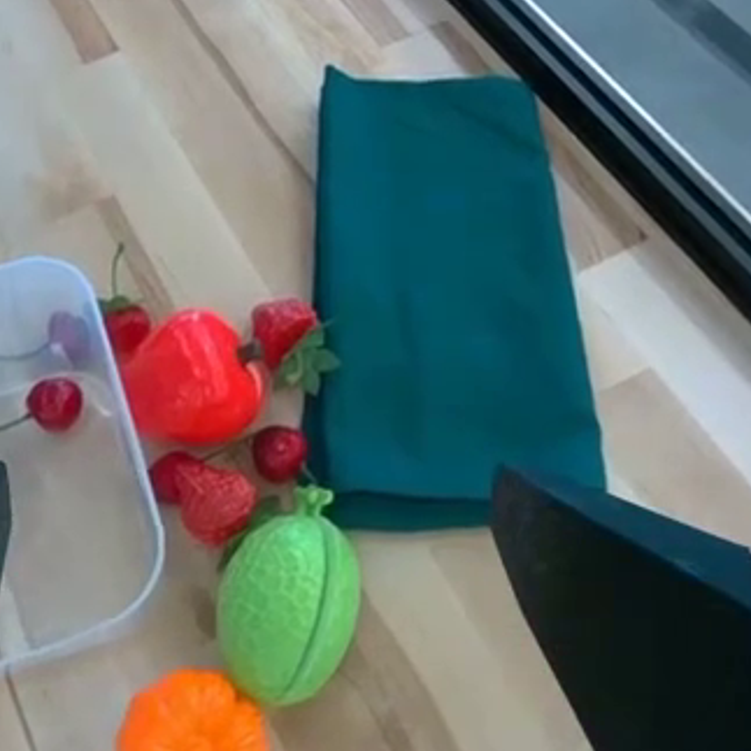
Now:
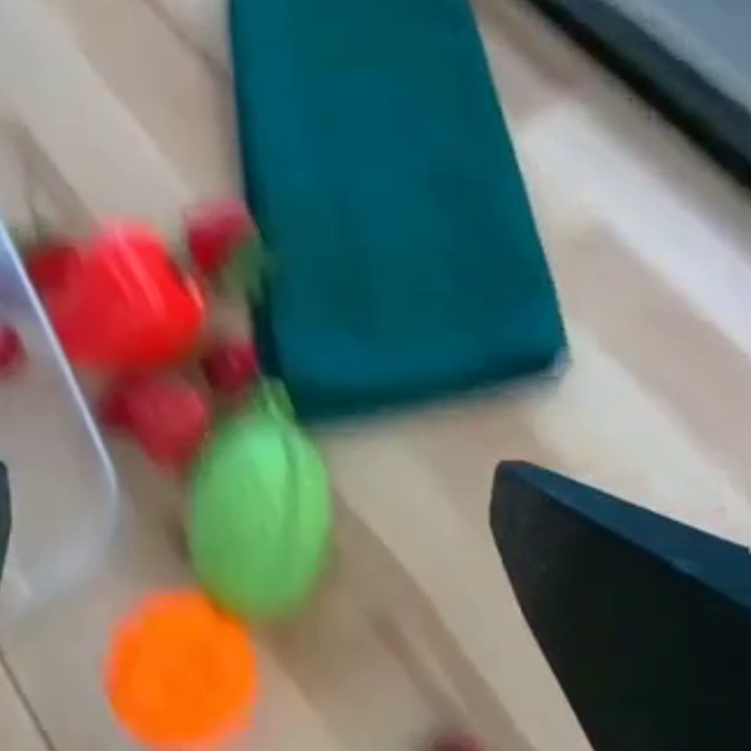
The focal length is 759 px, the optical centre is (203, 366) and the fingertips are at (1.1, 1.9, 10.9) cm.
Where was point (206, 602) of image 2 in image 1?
[226, 682]
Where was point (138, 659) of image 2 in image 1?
[156, 731]
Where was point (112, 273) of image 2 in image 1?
[182, 346]
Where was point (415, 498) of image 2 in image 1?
[438, 611]
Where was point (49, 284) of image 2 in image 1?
[122, 349]
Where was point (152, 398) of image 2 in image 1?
[203, 476]
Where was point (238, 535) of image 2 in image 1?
[268, 622]
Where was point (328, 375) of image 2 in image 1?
[371, 477]
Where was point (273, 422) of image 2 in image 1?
[314, 515]
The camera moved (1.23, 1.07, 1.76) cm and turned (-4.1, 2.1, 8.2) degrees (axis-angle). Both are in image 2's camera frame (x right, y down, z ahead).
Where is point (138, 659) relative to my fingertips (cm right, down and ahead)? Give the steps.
In image 1: (156, 731)
Lens distortion: small
Corrected for the turn = (156, 731) rotated by (4.1, -2.1, -8.2) degrees = (177, 672)
Shift in x = 177 - 138 = 39 px
Pixels from centre = 177 - 203 = -26 px
Depth = (focal length * move right - pixels from centre * move ahead) / shift = (759 * 1.23 - (-26) * 1.76) / 39 = (933.57 - (-45.76)) / 39 = 979.33 / 39 = 25.1 cm
Right of the camera = (x - centre x) * depth / focal length = (138 - 203) * 25.1 / 759 = -2.1 cm
Down from the camera = (y - centre y) * depth / focal length = (659 - 366) * 25.1 / 759 = 9.7 cm
Offset = (right, down, depth) - fingertips = (-2.1, 9.7, 25.1) - (1.1, 1.9, 10.9) = (-3.2, 7.8, 14.2) cm
Would closing now pinch that exact spot? no
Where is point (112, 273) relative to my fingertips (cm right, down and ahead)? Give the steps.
In image 1: (182, 346)
Lens distortion: small
Corrected for the turn = (182, 346) rotated by (4.1, -2.1, -8.2) degrees = (147, 297)
Shift in x = 147 - 112 = 35 px
Pixels from centre = 147 - 203 = -56 px
Depth = (focal length * move right - pixels from centre * move ahead) / shift = (759 * 1.23 - (-56) * 1.76) / 35 = (933.57 - (-98.56)) / 35 = 1032.13 / 35 = 29.5 cm
Right of the camera = (x - centre x) * depth / focal length = (112 - 203) * 29.5 / 759 = -3.5 cm
Down from the camera = (y - centre y) * depth / focal length = (273 - 366) * 29.5 / 759 = -3.6 cm
Offset = (right, down, depth) - fingertips = (-3.5, -3.6, 29.5) - (1.1, 1.9, 10.9) = (-4.6, -5.5, 18.6) cm
Would closing now pinch that exact spot? no
